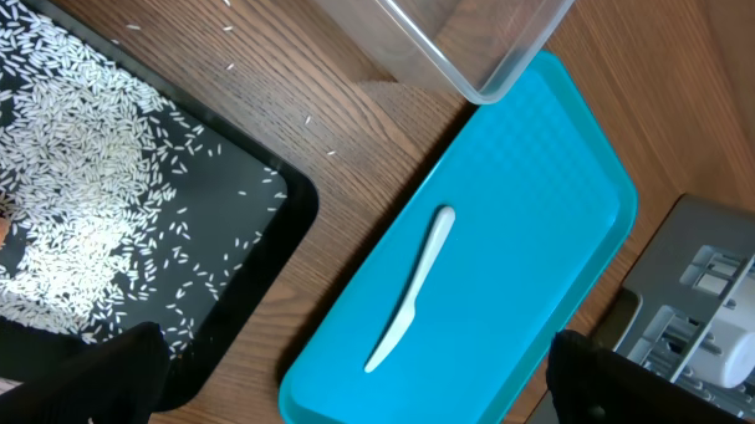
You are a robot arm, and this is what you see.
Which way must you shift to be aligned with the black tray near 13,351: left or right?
left
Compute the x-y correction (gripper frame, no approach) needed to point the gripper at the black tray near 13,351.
left by 20.2 cm and down by 11.0 cm
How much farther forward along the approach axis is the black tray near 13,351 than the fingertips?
10.1 cm
